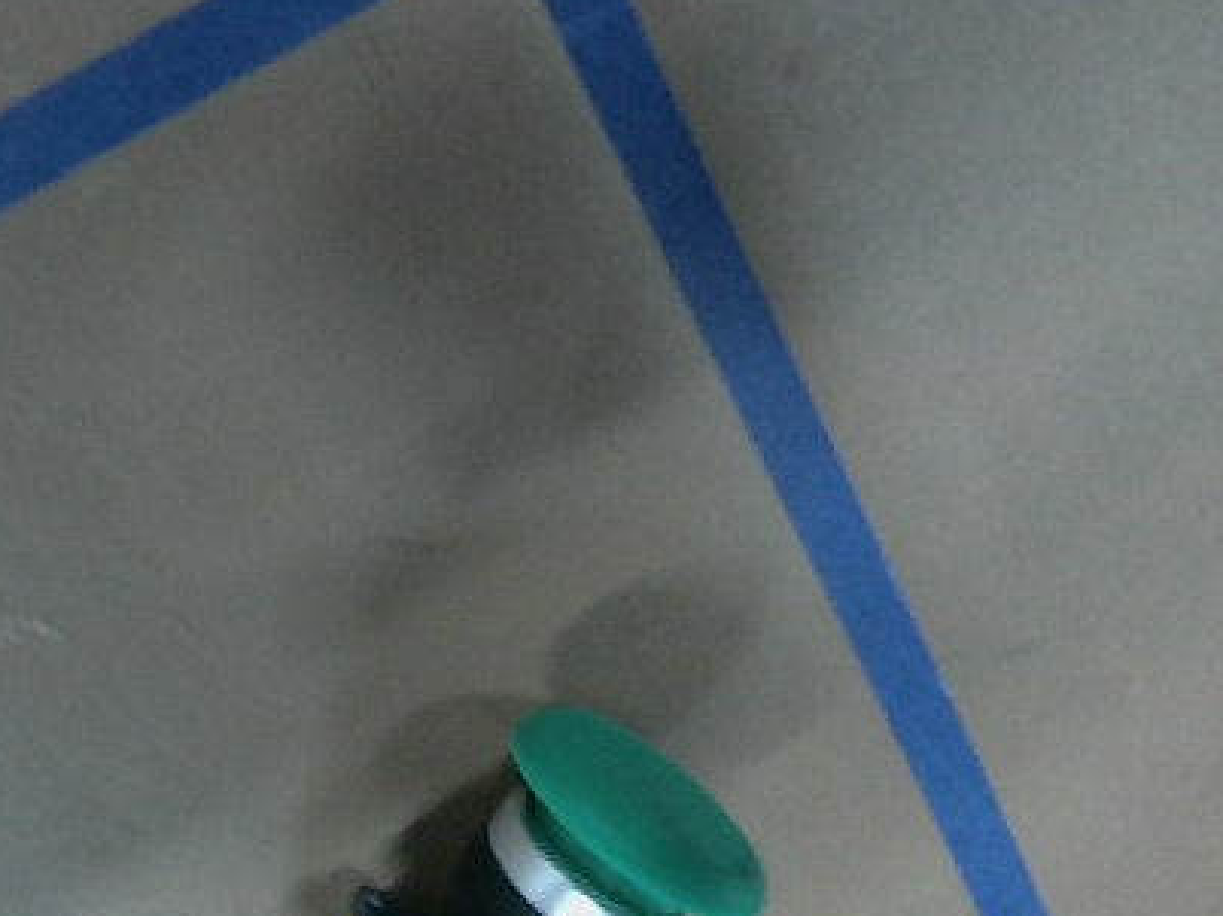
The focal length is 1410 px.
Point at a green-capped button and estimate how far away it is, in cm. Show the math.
Location: (622, 817)
Edge pixels: (581, 886), (684, 770)
Apparent size = √((684 - 581)² + (886 - 770)²) = 155 px
Actual size ≈ 1.9 cm
Depth = focal length × actual size / apparent size = 1410 × 1.9 / 155 = 17.3 cm
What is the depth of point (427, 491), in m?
0.188
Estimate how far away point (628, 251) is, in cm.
18.5
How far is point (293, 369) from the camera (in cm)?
18.1
